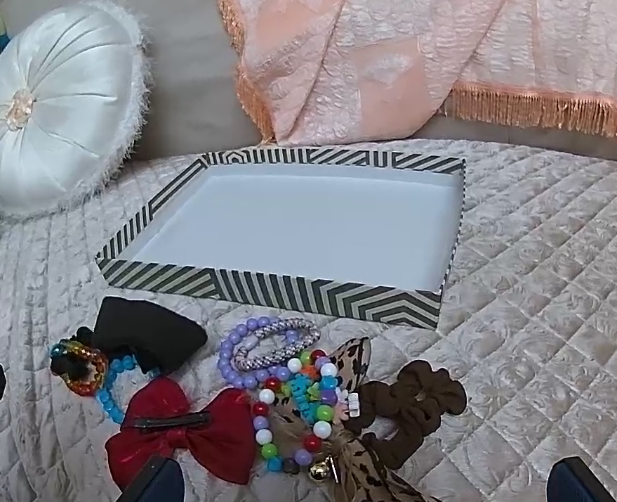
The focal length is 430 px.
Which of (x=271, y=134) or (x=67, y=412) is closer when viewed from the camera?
(x=67, y=412)

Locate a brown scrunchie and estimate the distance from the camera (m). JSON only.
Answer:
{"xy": [419, 402], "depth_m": 0.228}

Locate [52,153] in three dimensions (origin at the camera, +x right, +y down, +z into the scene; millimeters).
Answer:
(-392, -167, 575)

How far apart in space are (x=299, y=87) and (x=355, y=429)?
1.665ft

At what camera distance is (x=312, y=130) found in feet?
2.051

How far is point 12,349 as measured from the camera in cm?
36.4

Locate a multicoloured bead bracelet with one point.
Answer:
(296, 413)

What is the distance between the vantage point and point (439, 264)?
0.359m

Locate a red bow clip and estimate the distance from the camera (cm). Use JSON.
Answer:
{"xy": [187, 437], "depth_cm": 23.4}

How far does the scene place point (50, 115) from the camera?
22.48 inches

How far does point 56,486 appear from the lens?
0.244 metres

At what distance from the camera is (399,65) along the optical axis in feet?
1.770

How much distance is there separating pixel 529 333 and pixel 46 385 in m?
0.398

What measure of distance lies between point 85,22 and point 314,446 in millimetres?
708

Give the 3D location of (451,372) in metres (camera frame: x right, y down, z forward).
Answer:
(0.095, 0.079, 0.267)

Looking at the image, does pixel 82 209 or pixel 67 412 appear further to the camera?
pixel 82 209

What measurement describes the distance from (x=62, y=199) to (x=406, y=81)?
20.88 inches

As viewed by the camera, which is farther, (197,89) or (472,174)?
(197,89)

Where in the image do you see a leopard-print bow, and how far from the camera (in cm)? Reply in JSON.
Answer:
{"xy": [377, 490], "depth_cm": 18.7}

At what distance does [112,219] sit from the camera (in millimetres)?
550

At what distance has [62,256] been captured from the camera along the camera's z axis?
501 mm
